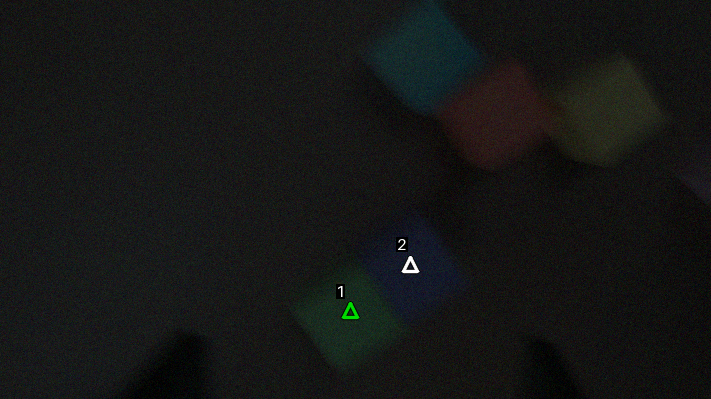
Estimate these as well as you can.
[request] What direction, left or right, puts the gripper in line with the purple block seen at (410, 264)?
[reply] Right.
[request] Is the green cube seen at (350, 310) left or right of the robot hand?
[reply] Left.
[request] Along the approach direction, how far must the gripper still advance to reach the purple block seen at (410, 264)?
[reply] 23.3 centimetres.
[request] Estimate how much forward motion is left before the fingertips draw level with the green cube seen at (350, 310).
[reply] 22.8 centimetres.
